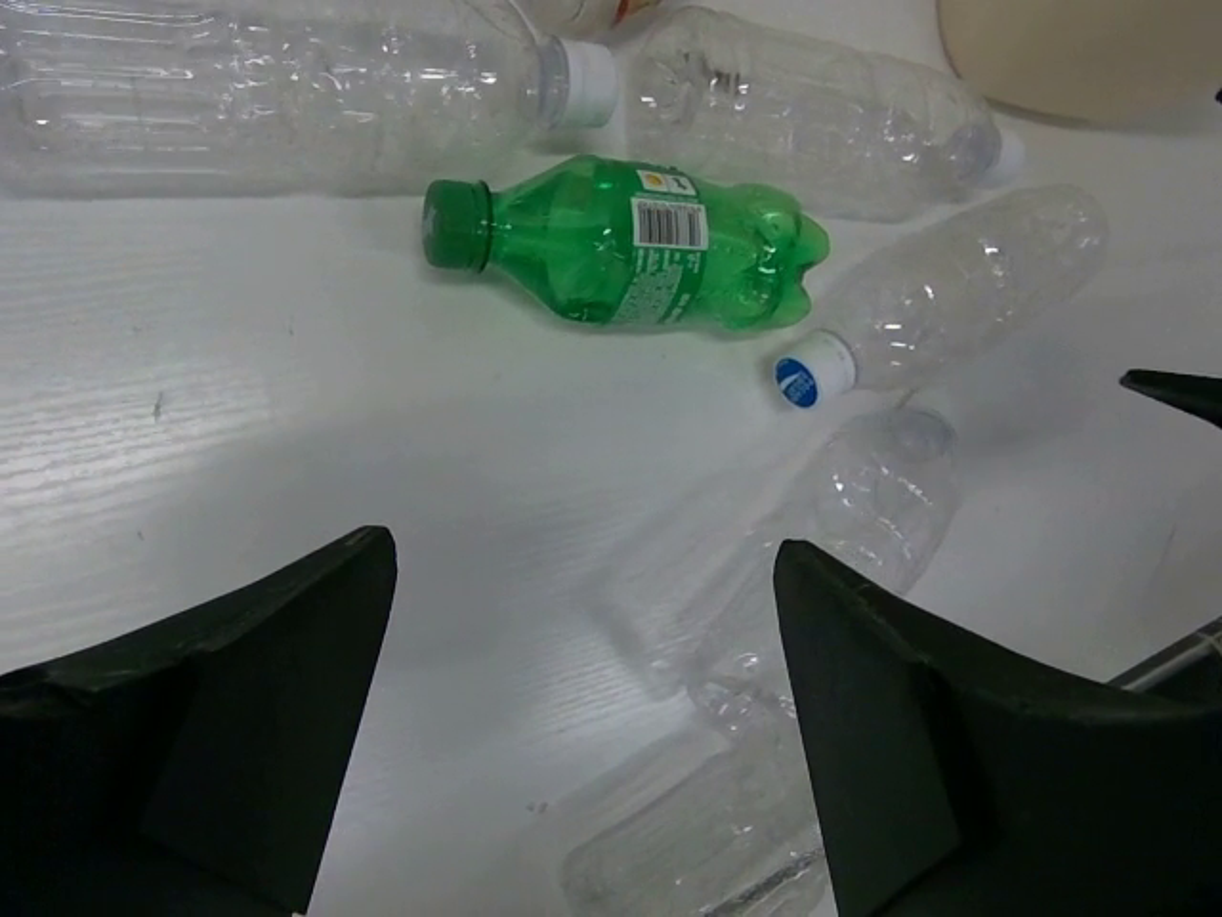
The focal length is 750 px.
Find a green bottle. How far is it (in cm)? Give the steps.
Pixel: (617, 243)
Edges: (612, 323), (635, 162)
Apparent span = sqrt((635 - 612)**2 + (323 - 162)**2) = 163 px
Real span ~ 5.9 cm
Distance = focal length * real span / apparent span = 750 * 5.9 / 163 = 27.1 cm
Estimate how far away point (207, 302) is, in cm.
25.6
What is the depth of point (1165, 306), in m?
0.519
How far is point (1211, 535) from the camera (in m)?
0.545
